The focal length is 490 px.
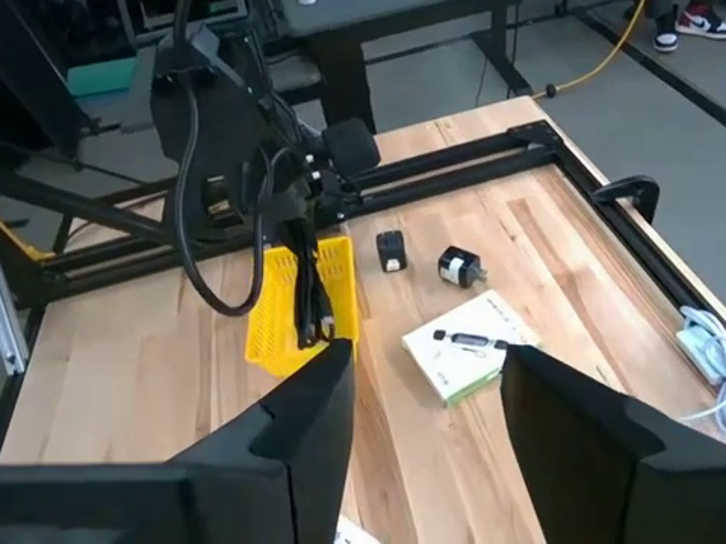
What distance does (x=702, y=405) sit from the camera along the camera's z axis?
16.67 inches

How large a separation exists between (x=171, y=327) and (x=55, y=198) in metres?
0.197

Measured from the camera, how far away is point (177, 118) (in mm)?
299

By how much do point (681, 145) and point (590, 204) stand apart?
1715 mm

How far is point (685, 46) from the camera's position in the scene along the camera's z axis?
2.435m

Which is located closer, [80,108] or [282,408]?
[282,408]

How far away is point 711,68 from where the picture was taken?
226.3 cm

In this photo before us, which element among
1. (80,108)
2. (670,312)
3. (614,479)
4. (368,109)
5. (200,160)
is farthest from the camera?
(80,108)

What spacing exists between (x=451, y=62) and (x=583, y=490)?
2.899 m

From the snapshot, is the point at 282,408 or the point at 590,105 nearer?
the point at 282,408

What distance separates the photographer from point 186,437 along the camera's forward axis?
0.507 m

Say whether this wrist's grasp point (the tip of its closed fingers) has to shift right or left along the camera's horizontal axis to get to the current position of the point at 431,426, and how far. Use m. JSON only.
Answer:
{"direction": "right", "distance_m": 0.050}

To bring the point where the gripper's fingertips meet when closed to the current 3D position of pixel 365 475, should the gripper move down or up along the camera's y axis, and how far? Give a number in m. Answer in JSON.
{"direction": "down", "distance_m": 0.165}

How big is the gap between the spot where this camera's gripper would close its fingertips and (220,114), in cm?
24.9

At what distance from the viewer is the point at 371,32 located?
2.747 ft

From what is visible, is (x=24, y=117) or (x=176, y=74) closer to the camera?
(x=176, y=74)

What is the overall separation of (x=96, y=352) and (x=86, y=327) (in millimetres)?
51

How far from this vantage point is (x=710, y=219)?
5.399ft

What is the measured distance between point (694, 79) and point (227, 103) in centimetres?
265.2

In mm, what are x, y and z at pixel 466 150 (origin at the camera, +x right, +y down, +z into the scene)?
(153, -178, 714)

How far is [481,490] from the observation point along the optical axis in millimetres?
416

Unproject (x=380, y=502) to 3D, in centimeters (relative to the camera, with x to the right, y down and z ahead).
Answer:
(1.6, 20.1, 42.6)

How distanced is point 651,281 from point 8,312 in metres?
0.759

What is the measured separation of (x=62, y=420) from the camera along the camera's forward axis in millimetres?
550

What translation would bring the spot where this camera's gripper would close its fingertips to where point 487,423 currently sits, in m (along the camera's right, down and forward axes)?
(0.101, 0.123, 0.345)

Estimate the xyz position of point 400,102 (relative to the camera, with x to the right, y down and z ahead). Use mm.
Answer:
(192, -865, 2492)

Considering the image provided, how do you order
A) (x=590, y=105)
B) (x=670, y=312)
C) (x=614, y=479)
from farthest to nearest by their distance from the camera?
(x=590, y=105) > (x=670, y=312) > (x=614, y=479)
